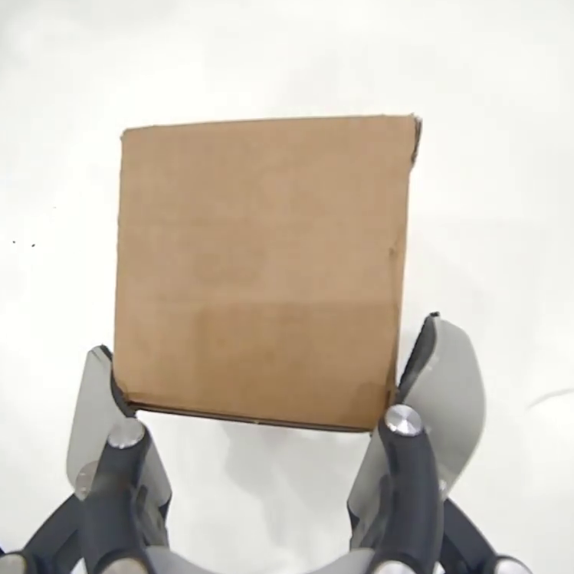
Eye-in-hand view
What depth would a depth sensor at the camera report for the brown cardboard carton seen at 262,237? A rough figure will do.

~95 mm.

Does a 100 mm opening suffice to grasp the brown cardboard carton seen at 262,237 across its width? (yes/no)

Yes.

